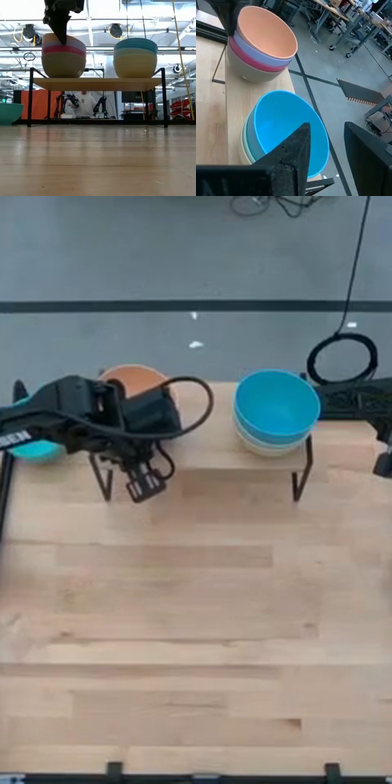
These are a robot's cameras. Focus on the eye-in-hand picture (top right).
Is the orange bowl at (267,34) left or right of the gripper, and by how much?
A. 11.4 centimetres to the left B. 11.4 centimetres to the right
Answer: A. 11.4 centimetres to the left
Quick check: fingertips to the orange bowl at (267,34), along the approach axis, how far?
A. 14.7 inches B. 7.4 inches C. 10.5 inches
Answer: A. 14.7 inches
